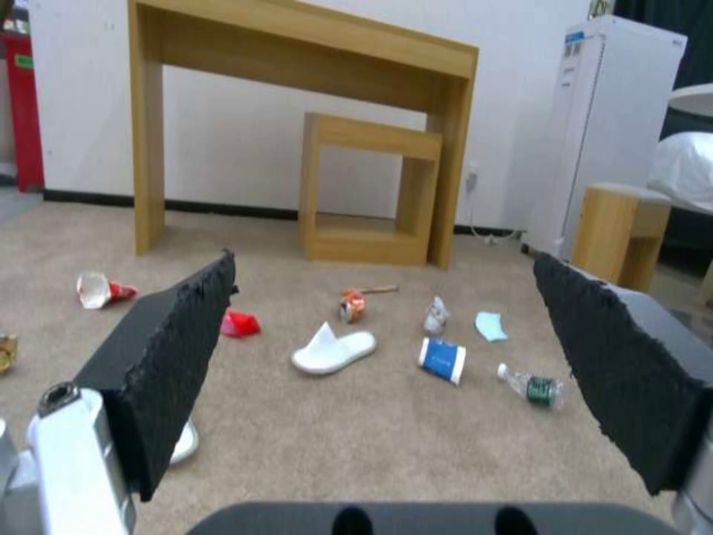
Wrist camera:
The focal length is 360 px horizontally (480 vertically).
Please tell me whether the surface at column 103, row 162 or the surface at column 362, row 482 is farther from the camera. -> the surface at column 103, row 162
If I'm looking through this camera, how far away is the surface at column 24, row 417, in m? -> 0.66 m
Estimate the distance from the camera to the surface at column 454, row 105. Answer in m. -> 1.67 m
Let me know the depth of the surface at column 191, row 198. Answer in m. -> 1.97 m
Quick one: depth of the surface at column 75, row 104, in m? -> 1.73 m
